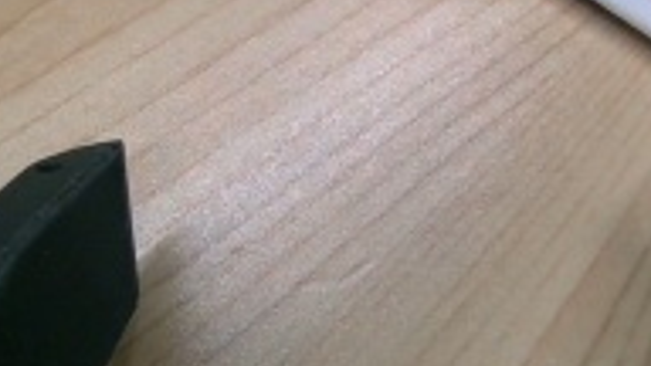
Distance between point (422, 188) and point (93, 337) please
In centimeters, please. Best guess: 5.2 cm.
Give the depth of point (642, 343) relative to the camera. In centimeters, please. 9.9 cm, roughly.
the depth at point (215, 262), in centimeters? The camera is 10.6 cm from point (215, 262).
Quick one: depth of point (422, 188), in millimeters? That's 110 mm.
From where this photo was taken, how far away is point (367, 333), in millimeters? I'd say 101 mm.
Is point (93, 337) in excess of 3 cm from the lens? Yes.
